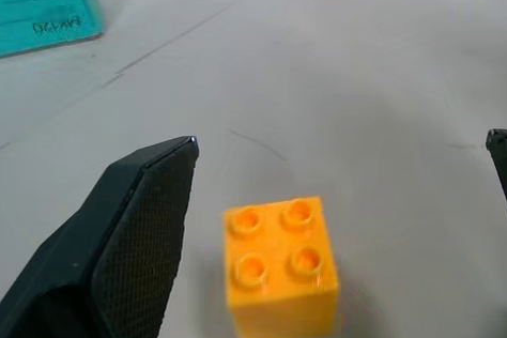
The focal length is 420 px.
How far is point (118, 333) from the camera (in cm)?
6.1
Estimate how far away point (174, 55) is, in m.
0.254
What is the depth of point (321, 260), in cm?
11.9
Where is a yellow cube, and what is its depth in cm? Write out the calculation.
Location: (281, 271)
Endpoints: (225, 282), (335, 265)
Size in the image = √((335 − 225)² + (282 − 265)²) = 111 px
Actual size ≈ 3.1 cm
Depth = focal length × actual size / size in the image = 420 × 3.1 / 111 = 11.7 cm
